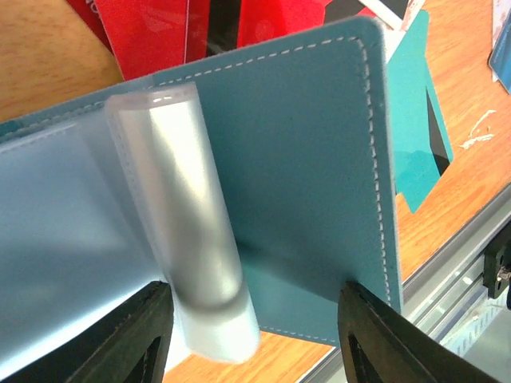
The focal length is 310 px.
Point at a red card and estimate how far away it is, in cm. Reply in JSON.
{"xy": [146, 29], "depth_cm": 9.3}
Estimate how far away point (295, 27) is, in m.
0.118
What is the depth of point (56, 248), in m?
0.090
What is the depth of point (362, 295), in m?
0.082
